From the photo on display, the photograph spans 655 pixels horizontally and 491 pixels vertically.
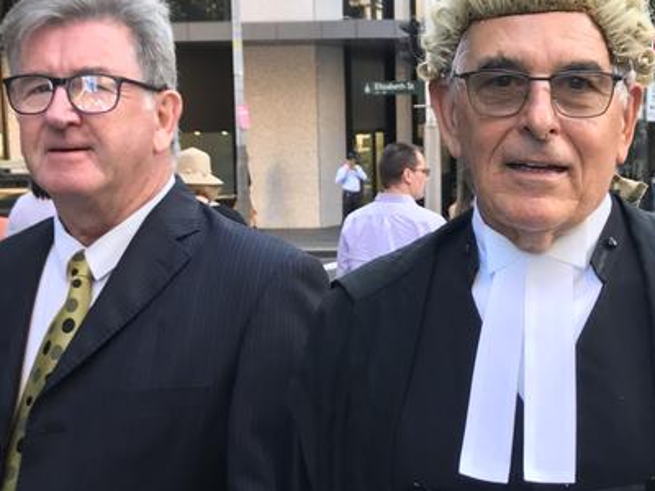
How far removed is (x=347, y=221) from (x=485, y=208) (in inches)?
220

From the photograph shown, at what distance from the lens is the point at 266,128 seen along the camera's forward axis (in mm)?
25394

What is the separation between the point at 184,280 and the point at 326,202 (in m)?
23.5

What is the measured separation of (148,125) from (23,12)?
0.30 metres

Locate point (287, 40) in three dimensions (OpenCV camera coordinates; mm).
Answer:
(-868, -4479, 24076)

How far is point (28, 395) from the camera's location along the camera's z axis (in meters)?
2.04

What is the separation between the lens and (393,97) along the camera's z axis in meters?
28.8

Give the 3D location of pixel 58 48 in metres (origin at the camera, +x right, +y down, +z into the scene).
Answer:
(-0.48, -0.35, 2.00)

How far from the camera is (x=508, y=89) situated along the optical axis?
1633mm

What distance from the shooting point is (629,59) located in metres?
1.67

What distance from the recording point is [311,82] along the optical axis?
82.0 feet

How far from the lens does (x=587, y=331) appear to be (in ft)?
5.40

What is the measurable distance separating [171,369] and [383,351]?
44 centimetres

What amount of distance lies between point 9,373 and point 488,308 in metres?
0.95

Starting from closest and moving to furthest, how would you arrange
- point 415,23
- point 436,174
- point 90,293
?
point 90,293
point 415,23
point 436,174

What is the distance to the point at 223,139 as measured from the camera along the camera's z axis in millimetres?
25452

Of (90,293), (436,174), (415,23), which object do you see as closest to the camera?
(90,293)

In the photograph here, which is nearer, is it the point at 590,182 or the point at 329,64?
the point at 590,182

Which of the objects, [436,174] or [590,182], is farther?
[436,174]

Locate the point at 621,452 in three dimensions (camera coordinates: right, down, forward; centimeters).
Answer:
(43, 31, 159)

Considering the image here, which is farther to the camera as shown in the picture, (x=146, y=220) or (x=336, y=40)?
(x=336, y=40)

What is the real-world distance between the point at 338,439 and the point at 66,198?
71 cm

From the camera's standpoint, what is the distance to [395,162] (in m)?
7.09
